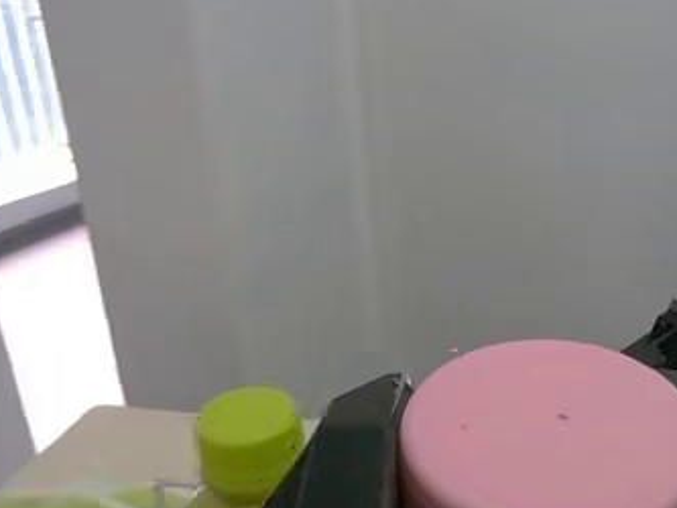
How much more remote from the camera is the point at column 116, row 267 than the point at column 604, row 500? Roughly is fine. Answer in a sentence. The range offset of the point at column 116, row 267 beyond the point at column 604, row 500 is 0.94 m.
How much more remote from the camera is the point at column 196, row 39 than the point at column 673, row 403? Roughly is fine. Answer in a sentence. The range offset of the point at column 196, row 39 beyond the point at column 673, row 403 is 0.79 m.
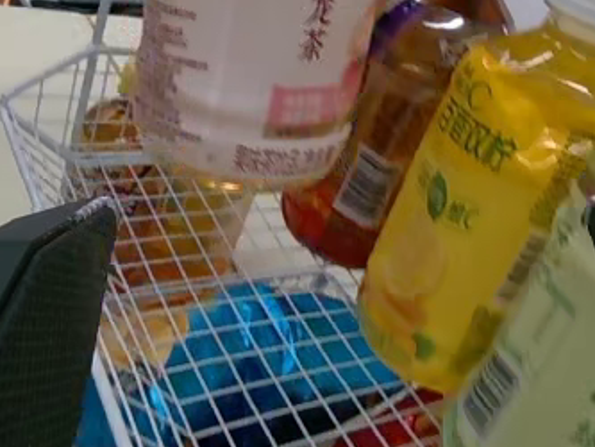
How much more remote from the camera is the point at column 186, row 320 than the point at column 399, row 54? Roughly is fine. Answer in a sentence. The range offset of the point at column 186, row 320 beyond the point at column 399, row 54 is 0.06 m.
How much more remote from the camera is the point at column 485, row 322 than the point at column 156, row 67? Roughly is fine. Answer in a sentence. The range offset of the point at column 485, row 322 beyond the point at column 156, row 67 is 0.06 m.
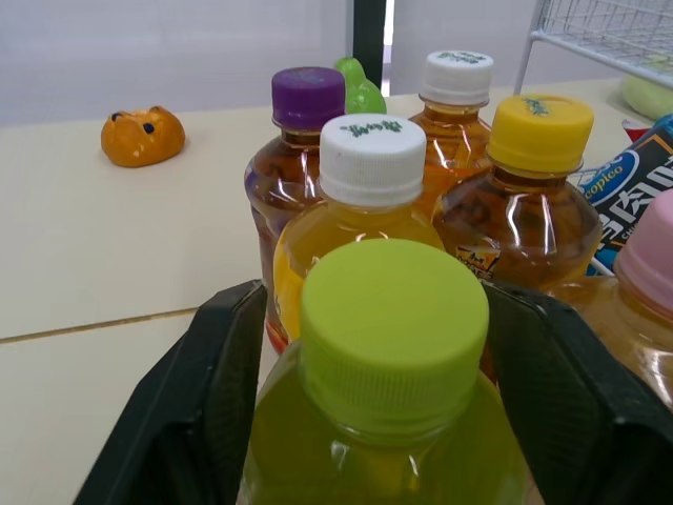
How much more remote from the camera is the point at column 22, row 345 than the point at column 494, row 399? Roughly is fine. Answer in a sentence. The range offset of the point at column 22, row 345 beyond the point at column 494, row 399 is 0.16 m.
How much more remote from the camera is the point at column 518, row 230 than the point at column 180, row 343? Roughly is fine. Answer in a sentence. The range offset of the point at column 518, row 230 beyond the point at column 180, row 343 is 0.07 m.
